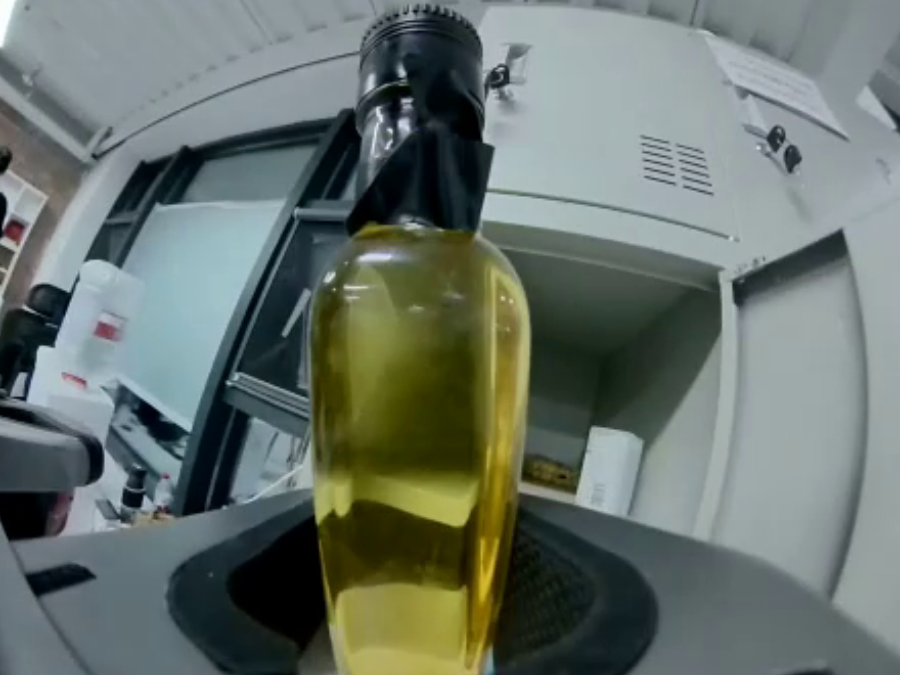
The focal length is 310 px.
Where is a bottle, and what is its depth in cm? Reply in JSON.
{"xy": [420, 344], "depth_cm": 6.3}
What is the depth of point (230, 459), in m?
1.232
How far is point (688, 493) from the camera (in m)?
0.183
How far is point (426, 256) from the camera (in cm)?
6.6
